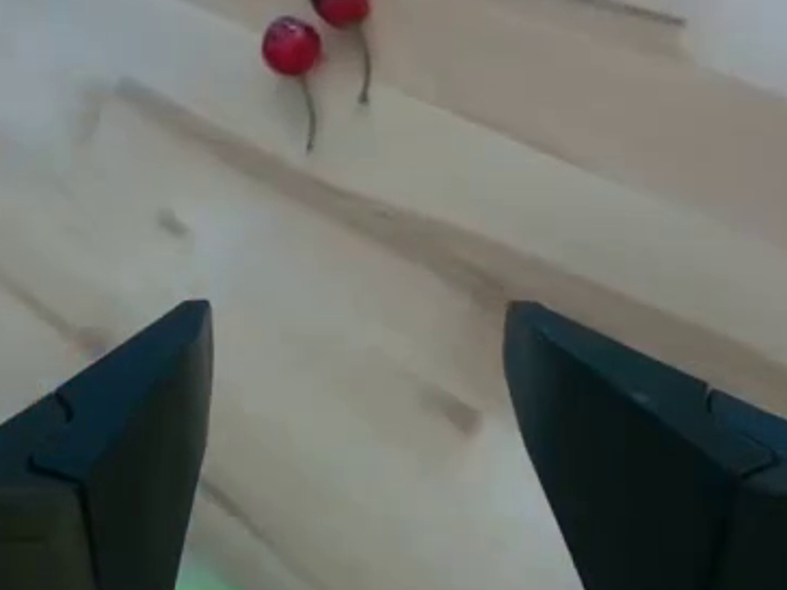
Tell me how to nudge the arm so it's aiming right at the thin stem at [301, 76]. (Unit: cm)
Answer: 1.5 centimetres left / 0.5 centimetres up
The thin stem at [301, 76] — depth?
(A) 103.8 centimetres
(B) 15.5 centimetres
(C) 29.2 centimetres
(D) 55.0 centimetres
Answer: (C)
